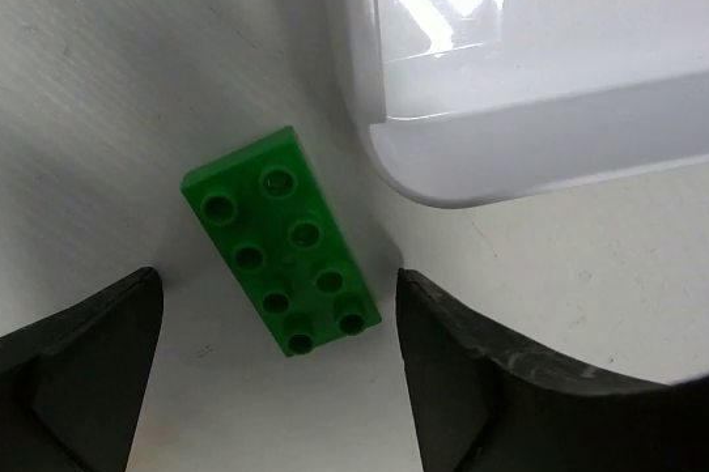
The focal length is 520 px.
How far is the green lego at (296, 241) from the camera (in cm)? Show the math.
True span ≈ 3.1 cm
Opposite edges: (232, 272), (335, 223)
Span in pixels = √((335 − 232)² + (272 − 223)²) = 114 px
Distance from the camera = focal length × true span / span in pixels = 520 × 3.1 / 114 = 14.1 cm
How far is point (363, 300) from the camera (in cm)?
14.7
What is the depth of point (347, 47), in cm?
8.5
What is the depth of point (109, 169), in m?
0.134
